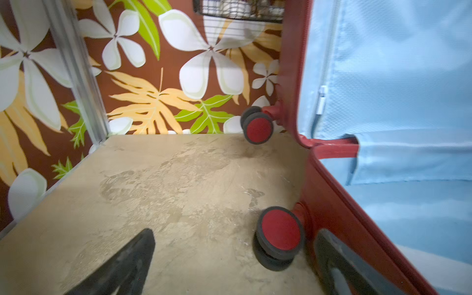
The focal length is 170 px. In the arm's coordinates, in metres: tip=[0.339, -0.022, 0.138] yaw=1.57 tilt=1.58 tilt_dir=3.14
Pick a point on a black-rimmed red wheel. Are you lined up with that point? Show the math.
Black-rimmed red wheel: pixel (280, 231)
Spot straight below the gripper: below the picture
Offset right in the picture ≈ 0.058 m
Offset up in the picture ≈ 0.070 m
Picture right, in the arm's axes = (cos(yaw), sin(yaw)) = (cos(1.57), sin(1.57)) = (0.001, 1.000)
Picture up, in the arm's axes = (-sin(yaw), cos(yaw)) = (-1.000, 0.001)
Move = offset right × picture right + offset up × picture up = 0.058 × (0.001, 1.000) + 0.070 × (-1.000, 0.001) = (-0.070, 0.058) m
New position = tip + move = (0.339, -0.022) + (-0.070, 0.058) = (0.269, 0.036) m
Length of the move = √((-0.070)² + 0.058²) = 0.091 m
Lined up (within 0.02 m)? 0.091 ≥ 0.02, so no
